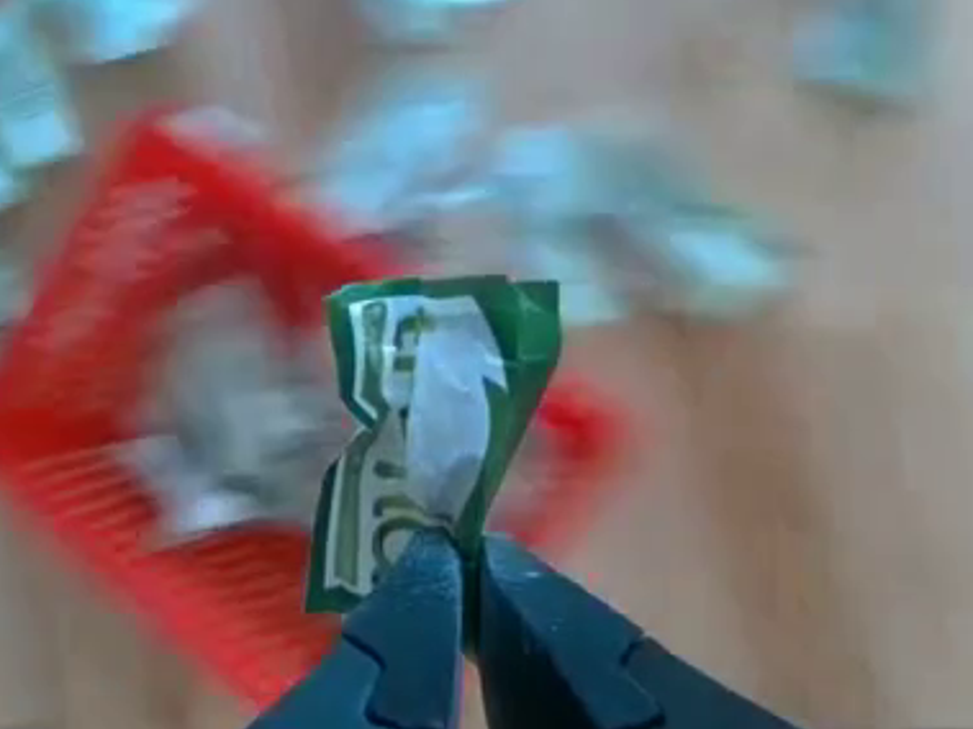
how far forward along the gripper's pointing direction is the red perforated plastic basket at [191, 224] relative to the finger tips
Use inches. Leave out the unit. 6.0
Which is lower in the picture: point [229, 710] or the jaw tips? point [229, 710]
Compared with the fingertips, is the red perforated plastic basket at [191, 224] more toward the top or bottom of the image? top
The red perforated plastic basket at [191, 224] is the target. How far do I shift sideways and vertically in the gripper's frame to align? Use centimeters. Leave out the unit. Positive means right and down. -7.1, -2.4
